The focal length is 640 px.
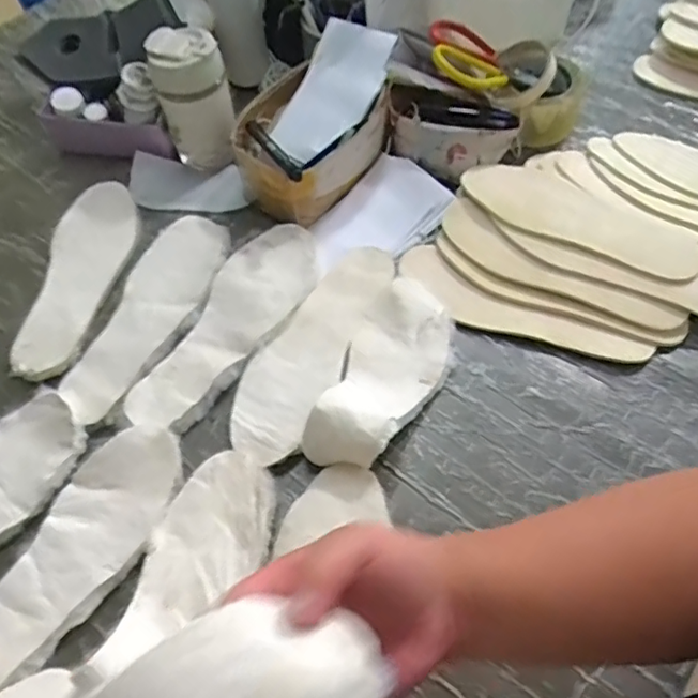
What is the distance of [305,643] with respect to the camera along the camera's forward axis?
10.00 inches

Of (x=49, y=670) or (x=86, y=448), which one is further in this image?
(x=86, y=448)

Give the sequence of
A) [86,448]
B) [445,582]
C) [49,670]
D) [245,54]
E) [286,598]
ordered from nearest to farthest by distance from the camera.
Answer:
[286,598], [445,582], [49,670], [86,448], [245,54]

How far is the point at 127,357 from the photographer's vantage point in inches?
25.61

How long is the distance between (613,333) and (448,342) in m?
0.167

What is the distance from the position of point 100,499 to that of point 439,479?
0.305m

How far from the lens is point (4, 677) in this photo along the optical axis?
49.5 centimetres

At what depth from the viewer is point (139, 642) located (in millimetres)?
494

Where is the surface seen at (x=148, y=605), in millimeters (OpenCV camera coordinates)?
(-163, 208, 518)

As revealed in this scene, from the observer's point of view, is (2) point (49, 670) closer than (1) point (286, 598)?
No

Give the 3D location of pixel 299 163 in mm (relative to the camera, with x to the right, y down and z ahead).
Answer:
(-55, -206, 709)

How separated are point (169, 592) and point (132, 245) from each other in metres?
0.393

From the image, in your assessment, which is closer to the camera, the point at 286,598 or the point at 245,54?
the point at 286,598

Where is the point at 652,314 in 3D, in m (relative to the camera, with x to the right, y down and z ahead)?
(0.303, -0.035, 0.638)

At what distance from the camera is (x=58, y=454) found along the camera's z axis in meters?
0.587

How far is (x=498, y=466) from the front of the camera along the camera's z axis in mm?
587

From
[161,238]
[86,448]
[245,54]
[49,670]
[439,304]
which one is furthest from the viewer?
[245,54]

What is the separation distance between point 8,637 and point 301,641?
378 mm

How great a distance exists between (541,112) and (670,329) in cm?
30.6

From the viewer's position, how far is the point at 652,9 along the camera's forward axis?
87.1 cm

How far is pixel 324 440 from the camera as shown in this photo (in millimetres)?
569

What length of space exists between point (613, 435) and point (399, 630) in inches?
14.77

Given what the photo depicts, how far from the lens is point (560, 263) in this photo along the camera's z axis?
667mm
